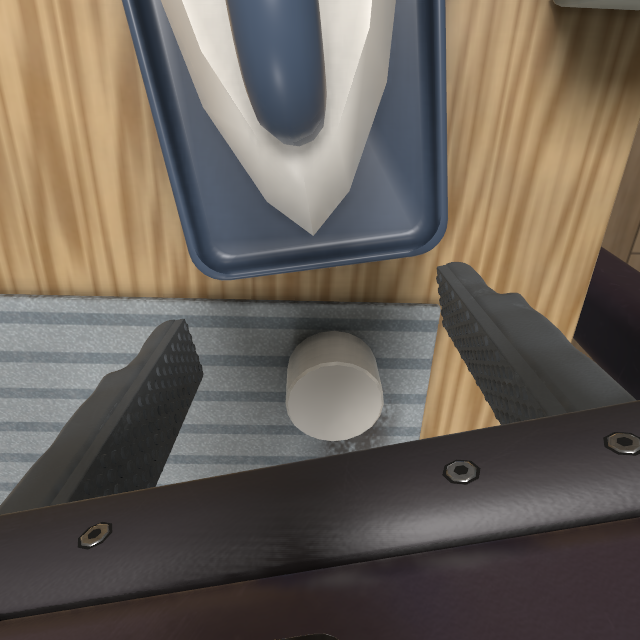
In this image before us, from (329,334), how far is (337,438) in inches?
2.68

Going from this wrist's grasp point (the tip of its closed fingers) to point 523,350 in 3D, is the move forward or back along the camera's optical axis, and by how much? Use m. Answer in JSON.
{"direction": "back", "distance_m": 0.074}

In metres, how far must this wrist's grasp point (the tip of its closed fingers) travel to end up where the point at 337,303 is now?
0.150

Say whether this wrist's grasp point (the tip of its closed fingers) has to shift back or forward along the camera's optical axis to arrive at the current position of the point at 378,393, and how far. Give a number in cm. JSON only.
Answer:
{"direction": "forward", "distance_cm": 13.2}

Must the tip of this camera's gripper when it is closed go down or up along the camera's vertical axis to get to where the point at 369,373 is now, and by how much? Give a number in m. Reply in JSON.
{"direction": "down", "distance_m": 0.032}

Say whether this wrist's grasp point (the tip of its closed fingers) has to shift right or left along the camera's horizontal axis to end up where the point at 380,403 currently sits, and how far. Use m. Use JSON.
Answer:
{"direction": "right", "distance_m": 0.040}

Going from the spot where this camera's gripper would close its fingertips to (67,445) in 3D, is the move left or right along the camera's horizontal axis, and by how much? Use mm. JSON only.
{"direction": "left", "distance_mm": 56}

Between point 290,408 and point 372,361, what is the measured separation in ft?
0.200

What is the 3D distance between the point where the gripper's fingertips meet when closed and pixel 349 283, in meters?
0.152

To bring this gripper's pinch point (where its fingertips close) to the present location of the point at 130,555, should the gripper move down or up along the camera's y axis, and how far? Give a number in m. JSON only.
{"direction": "down", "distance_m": 0.029}

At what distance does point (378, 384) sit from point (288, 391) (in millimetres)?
56

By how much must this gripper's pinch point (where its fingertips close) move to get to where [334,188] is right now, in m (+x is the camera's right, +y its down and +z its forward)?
(0.009, -0.065, 0.062)

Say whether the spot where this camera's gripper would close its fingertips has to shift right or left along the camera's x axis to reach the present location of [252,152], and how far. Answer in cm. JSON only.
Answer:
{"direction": "left", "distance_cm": 2.9}

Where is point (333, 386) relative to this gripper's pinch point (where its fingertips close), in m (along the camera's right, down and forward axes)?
(0.010, 0.040, 0.128)

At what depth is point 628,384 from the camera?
494 millimetres

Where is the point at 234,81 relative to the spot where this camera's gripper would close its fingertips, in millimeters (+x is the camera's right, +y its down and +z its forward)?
(-33, -99, 24)

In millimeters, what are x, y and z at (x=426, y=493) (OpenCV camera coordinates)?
(13, 22, 64)

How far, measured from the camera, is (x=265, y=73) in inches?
5.76

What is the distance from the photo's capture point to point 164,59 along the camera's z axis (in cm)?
25.8

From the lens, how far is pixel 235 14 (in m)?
0.139
